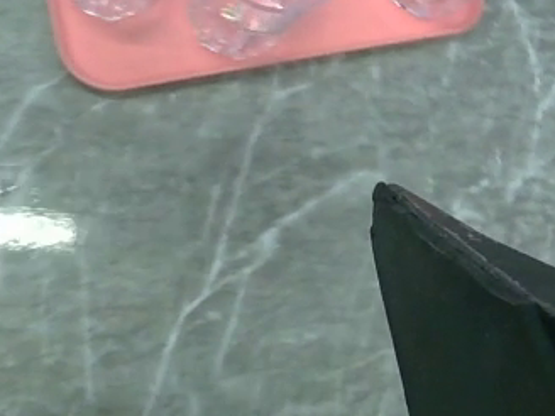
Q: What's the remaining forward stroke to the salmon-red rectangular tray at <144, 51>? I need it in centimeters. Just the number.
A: 21.7
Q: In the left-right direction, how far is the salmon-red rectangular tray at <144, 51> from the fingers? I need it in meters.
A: 0.037 to the left
